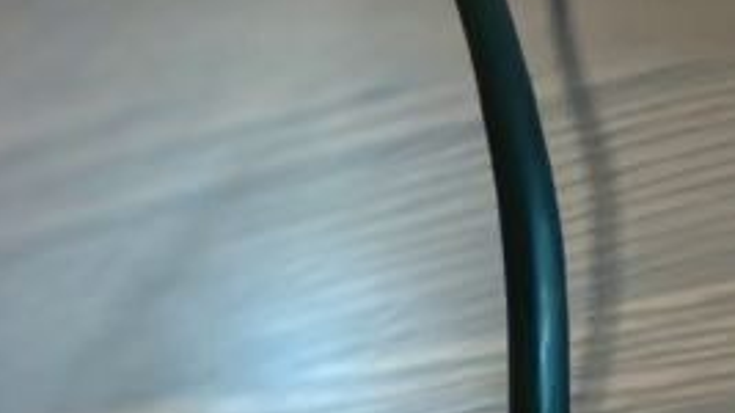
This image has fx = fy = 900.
Could you work out the distance between the spot at pixel (620, 318) and the spot at pixel (378, 287)?
(A) 1.1 in
(B) 9.5 in
(C) 4.6 in
(D) 2.2 in
-> (C)
depth from camera for the spot at pixel (6, 353)
(A) 14.2 in
(B) 29.4 in
-> (A)
Tell me how far into the scene the spot at pixel (378, 287) sits, measured from the camera.
(A) 8.0 in
(B) 15.5 in
-> (B)
The spot at pixel (254, 37) is how far from the camera?
(A) 16.2 in
(B) 3.4 in
(C) 1.5 in
(D) 7.4 in
-> (A)
